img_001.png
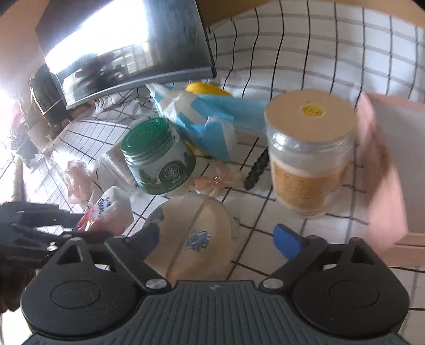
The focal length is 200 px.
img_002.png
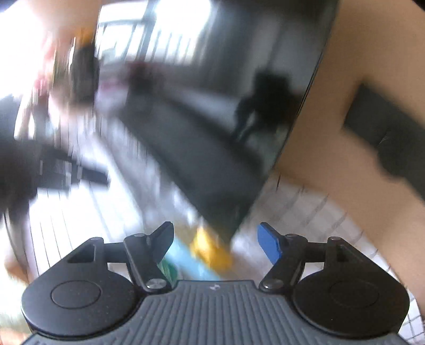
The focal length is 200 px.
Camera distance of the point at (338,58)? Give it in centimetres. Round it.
19 cm
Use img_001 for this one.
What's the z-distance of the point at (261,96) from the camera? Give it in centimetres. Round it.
29 cm
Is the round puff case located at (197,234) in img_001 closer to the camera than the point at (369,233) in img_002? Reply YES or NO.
YES
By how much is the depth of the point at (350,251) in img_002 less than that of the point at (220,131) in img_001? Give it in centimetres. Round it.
14 cm
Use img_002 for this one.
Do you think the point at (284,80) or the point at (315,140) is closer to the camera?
The point at (284,80)
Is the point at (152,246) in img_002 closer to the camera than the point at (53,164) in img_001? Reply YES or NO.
YES
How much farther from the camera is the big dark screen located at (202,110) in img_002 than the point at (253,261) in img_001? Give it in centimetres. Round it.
7 cm
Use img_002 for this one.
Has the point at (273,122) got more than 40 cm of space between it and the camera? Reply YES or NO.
NO
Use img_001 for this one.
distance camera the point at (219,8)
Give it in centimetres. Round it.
26 cm
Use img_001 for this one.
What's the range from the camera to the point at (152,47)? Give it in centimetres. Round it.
26 cm
